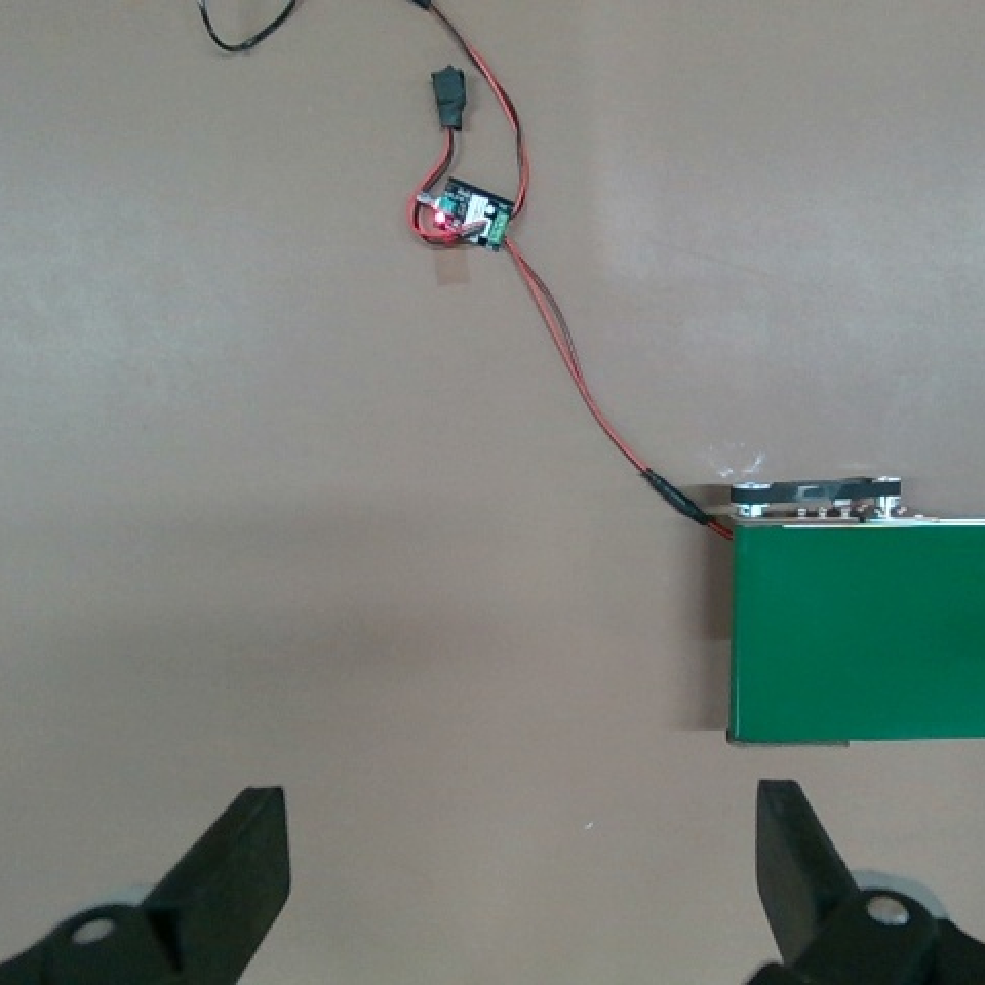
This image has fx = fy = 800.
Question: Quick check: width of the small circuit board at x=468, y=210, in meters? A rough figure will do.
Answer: 0.03 meters

